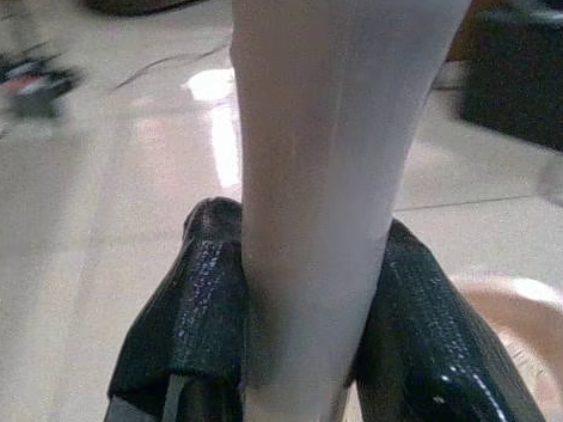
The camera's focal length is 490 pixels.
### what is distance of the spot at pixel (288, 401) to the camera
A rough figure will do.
The depth is 0.08 metres.

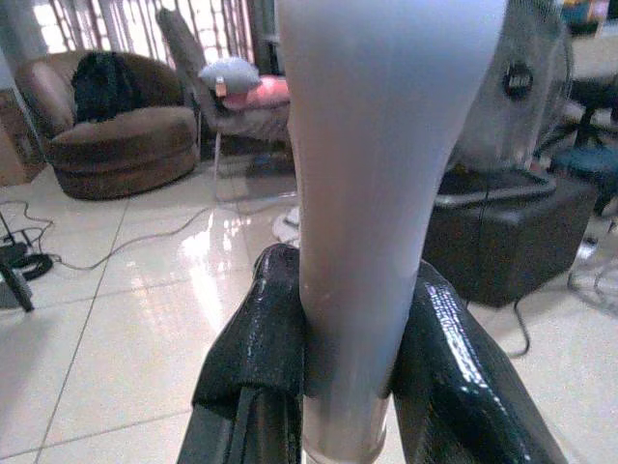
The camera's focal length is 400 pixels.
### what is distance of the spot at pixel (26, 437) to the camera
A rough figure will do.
The depth is 0.85 metres.

